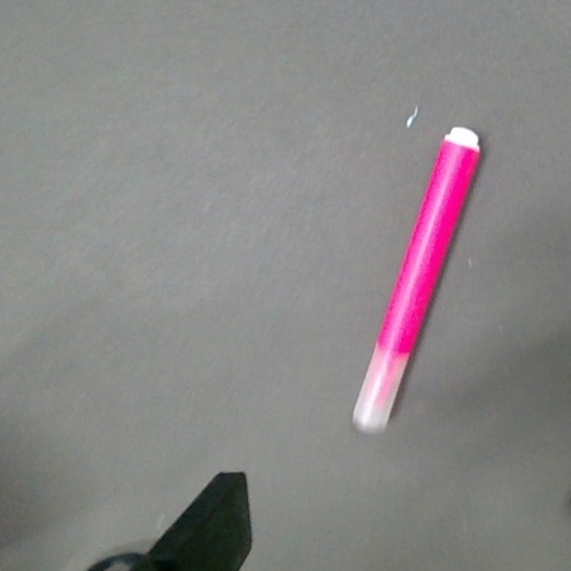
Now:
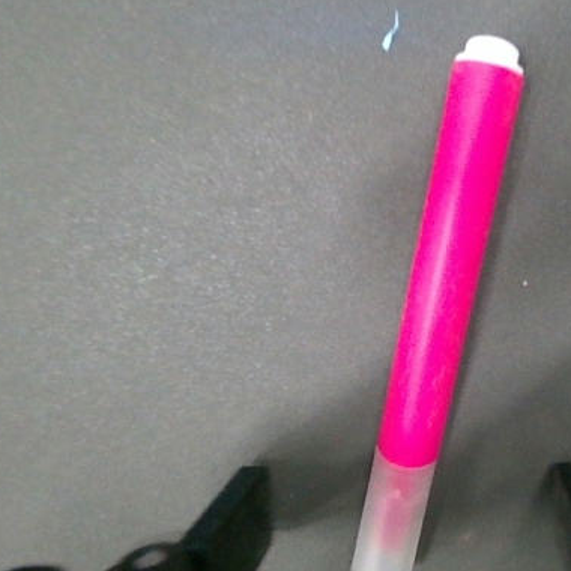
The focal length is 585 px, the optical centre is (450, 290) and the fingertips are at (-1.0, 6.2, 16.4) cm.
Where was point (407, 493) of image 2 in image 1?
[389, 373]
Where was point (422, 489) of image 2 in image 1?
[399, 370]
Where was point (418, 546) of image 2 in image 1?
[391, 409]
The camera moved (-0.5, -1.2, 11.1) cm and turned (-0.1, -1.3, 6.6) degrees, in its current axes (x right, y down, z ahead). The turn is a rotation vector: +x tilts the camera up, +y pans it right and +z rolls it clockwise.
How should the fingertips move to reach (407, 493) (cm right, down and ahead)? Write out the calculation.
In image 1: (389, 373)
Lens distortion: small
With the camera's turn undone = (389, 373) rotated by (0.1, 1.3, -6.6) degrees = (412, 377)
Disparity in y = 377 - 493 = -116 px
Pixels from centre = 377 - 290 = 87 px
Depth = (focal length × move down - pixels from centre × move ahead) / disparity = (585 × (-1.2) - 87 × 11.1) / (-116) = (-702 - 965.7) / (-116) = -1667.7 / (-116) = 14.4 cm
Right of the camera = (x - centre x) × depth / focal length = (407 - 450) × 14.4 / 585 = -1.1 cm
Down from the camera = (y - centre y) × depth / focal length = (493 - 290) × 14.4 / 585 = 5.0 cm
Offset = (right, down, depth) - fingertips = (-1.1, 5.0, 14.4) - (-1.0, 6.2, 16.4) = (-0.1, -1.2, -2.0) cm
Between the fingers? maybe
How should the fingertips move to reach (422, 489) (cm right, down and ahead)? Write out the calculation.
In image 1: (399, 370)
Lens distortion: small
With the camera's turn undone = (399, 370) rotated by (0.1, 1.3, -6.6) degrees = (422, 373)
Disparity in y = 373 - 489 = -116 px
Pixels from centre = 373 - 290 = 83 px
Depth = (focal length × move down - pixels from centre × move ahead) / disparity = (585 × (-1.2) - 83 × 11.1) / (-116) = (-702 - 921.3) / (-116) = -1623.3 / (-116) = 14.0 cm
Right of the camera = (x - centre x) × depth / focal length = (422 - 450) × 14.0 / 585 = -0.7 cm
Down from the camera = (y - centre y) × depth / focal length = (489 - 290) × 14.0 / 585 = 4.8 cm
Offset = (right, down, depth) - fingertips = (-0.7, 4.8, 14.0) - (-1.0, 6.2, 16.4) = (0.3, -1.4, -2.4) cm
Between the fingers? maybe
